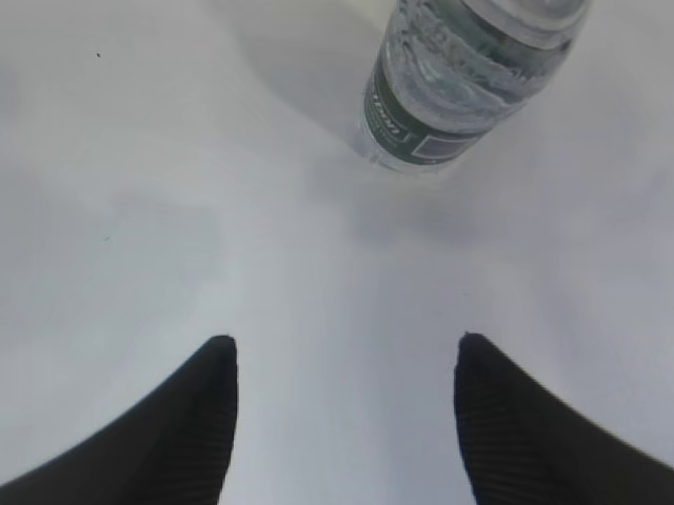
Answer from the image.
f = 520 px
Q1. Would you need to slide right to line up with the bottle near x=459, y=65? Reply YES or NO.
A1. YES

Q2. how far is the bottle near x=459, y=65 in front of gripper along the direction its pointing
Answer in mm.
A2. Around 62 mm forward.

